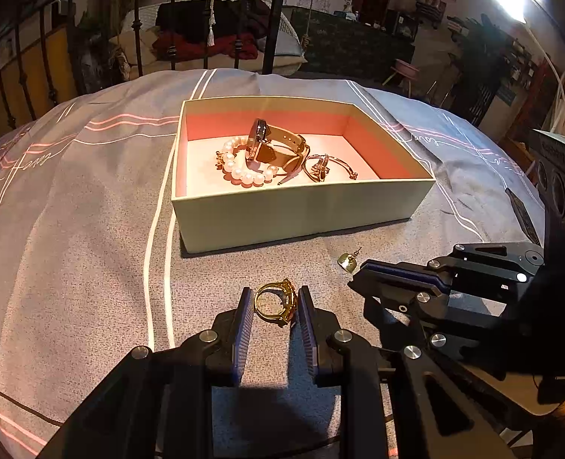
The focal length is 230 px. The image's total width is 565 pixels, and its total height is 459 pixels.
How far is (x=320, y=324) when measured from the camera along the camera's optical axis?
8.9 cm

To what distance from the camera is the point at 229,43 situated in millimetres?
952

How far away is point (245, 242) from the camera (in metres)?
0.147

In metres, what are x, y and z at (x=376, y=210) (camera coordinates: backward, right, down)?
(-0.167, 0.072, -0.015)

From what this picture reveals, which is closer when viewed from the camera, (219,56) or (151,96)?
(151,96)

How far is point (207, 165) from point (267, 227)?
101 millimetres

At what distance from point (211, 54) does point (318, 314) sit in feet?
4.389

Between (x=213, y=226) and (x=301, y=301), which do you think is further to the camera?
(x=213, y=226)

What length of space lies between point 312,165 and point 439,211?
14.8 centimetres

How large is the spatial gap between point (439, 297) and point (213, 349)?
0.110 m

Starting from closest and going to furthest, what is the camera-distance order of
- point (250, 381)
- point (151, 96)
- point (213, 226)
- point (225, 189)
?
point (250, 381), point (213, 226), point (225, 189), point (151, 96)

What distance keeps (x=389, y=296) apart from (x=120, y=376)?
12.9 cm

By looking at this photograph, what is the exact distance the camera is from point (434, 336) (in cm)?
7.5

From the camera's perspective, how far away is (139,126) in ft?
0.729

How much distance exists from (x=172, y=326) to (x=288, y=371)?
0.067 meters

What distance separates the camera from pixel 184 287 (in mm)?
124

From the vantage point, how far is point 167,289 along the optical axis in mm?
120

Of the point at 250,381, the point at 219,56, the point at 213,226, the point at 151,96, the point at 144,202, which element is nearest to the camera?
the point at 250,381

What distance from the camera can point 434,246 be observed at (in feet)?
0.572

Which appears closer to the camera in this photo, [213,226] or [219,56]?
[213,226]

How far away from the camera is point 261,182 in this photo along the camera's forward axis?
192 mm

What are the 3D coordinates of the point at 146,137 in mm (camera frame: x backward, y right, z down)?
(-213, -153, -105)

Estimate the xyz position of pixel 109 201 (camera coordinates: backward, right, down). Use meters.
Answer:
(-0.146, -0.139, -0.023)
